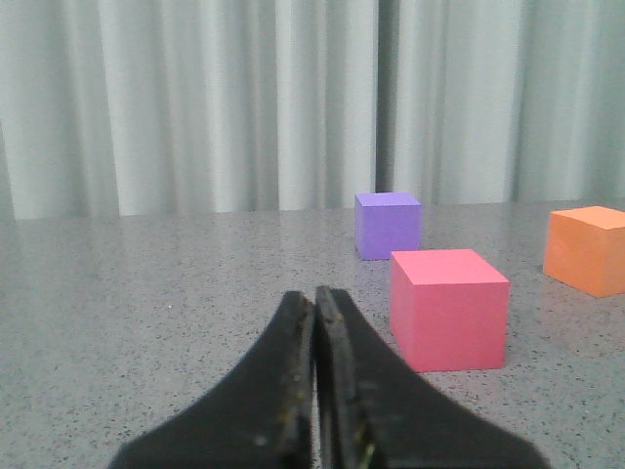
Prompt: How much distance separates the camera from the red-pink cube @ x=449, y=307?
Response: Its depth is about 29.9 cm.

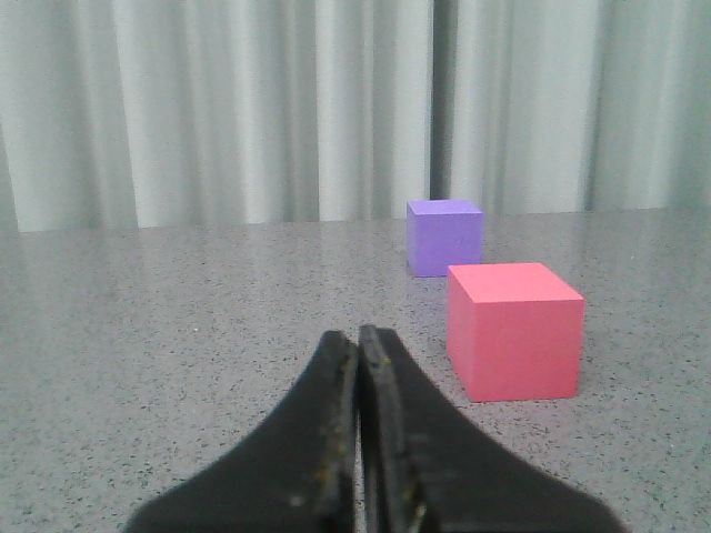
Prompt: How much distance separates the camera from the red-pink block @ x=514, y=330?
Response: Its depth is about 29.7 cm.

